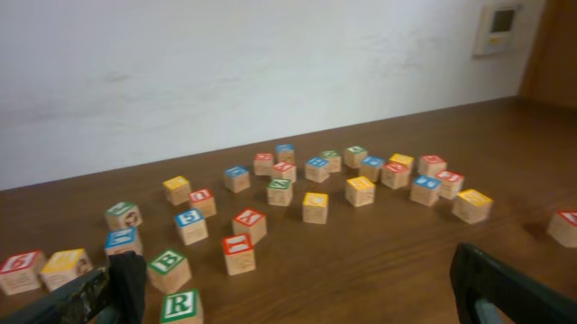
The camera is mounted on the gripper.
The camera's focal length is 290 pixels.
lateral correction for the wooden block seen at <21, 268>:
left 28.2 cm
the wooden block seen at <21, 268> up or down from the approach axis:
down
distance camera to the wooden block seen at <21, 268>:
30.6 cm
